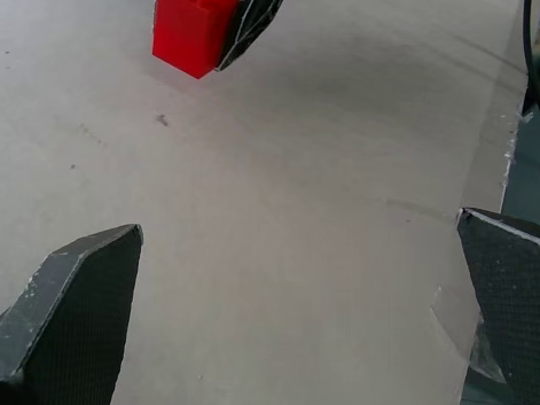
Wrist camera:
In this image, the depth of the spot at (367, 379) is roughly 156 mm.
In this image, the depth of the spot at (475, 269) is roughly 94 mm.
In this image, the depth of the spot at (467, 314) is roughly 181 mm.
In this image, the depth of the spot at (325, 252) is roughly 188 mm.
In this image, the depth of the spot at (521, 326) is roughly 77 mm.
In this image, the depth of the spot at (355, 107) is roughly 259 mm.
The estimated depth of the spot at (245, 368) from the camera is 150 mm.
